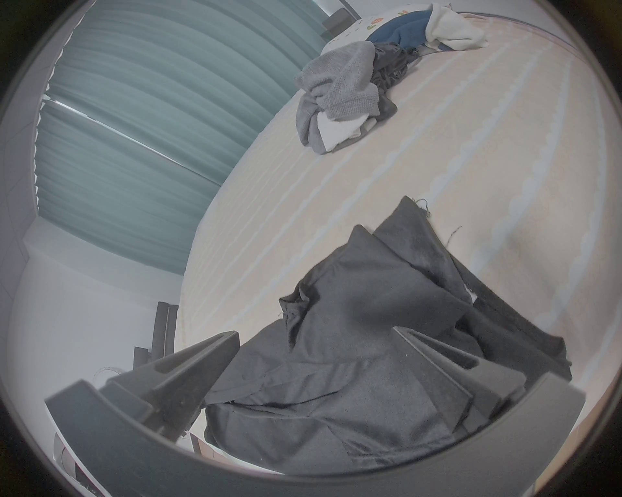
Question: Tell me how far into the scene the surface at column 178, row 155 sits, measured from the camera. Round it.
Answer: The distance between the lens and the surface at column 178, row 155 is 107 cm.

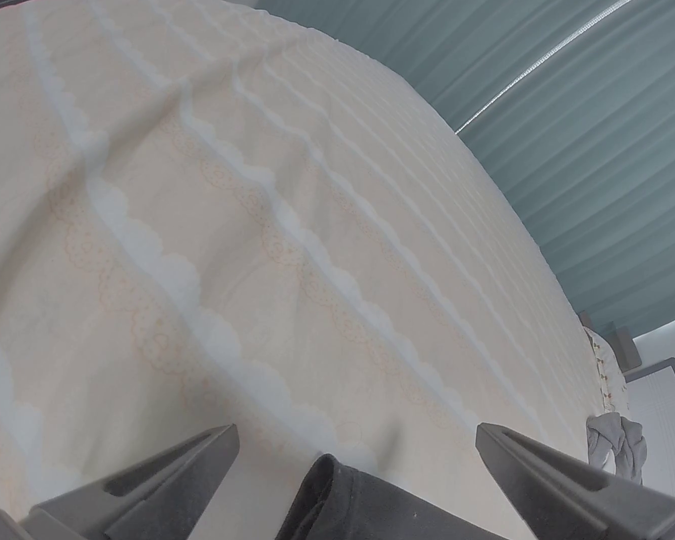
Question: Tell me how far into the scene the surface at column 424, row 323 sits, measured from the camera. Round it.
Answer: The distance between the lens and the surface at column 424, row 323 is 18 cm.

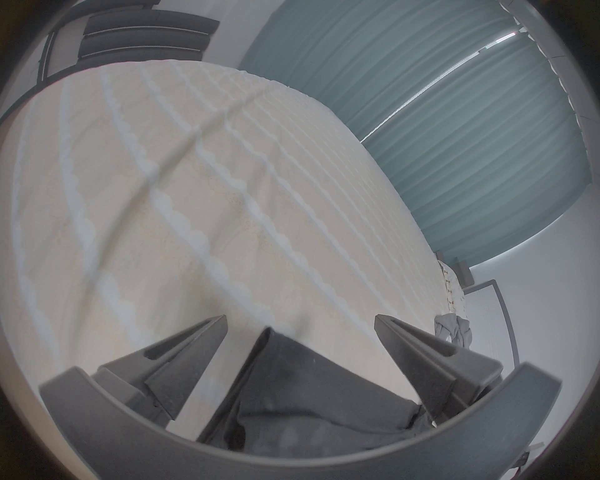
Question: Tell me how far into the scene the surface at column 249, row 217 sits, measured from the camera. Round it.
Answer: The distance between the lens and the surface at column 249, row 217 is 17 cm.

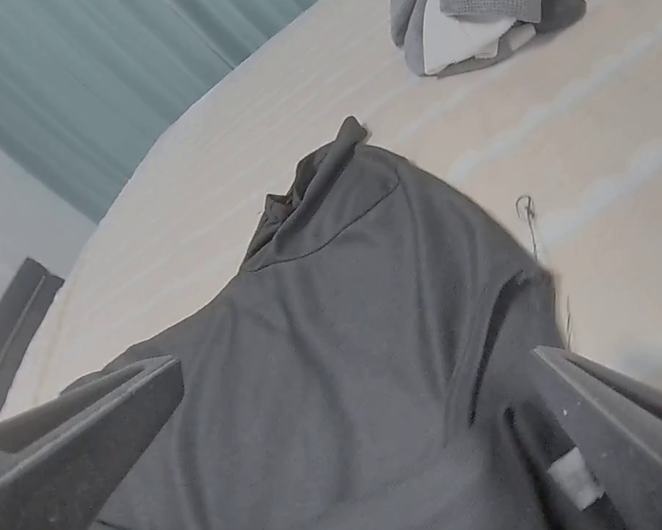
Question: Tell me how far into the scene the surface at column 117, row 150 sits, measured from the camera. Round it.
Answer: The distance between the lens and the surface at column 117, row 150 is 192 cm.

